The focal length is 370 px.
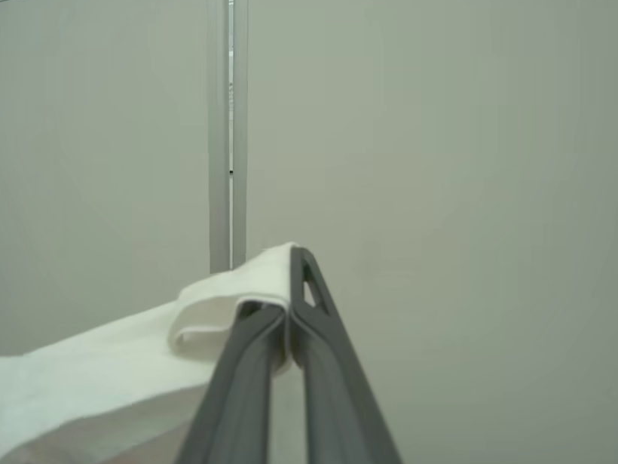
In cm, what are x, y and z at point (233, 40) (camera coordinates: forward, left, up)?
(61.2, 12.7, 32.1)

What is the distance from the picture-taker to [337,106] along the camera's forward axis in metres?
0.600

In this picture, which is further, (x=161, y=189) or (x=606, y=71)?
(x=161, y=189)

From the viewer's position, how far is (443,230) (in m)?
0.599

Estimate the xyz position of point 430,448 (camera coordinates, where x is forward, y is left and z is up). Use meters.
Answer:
(0.657, -0.208, -0.371)

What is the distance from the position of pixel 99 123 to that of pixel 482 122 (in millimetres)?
667

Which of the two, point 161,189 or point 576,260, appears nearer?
point 576,260

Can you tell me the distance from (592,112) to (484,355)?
38.5cm

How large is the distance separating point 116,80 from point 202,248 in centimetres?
35.3

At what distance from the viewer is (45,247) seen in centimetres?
76.6

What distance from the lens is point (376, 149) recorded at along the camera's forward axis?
0.599 metres

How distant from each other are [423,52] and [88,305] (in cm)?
79.9

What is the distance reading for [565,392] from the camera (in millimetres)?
596

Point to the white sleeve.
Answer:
(96, 382)

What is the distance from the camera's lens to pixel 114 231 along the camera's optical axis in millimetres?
719

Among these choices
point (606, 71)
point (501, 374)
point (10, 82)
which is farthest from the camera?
point (10, 82)

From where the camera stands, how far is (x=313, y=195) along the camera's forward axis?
632 millimetres

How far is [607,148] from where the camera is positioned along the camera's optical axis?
21.09 inches
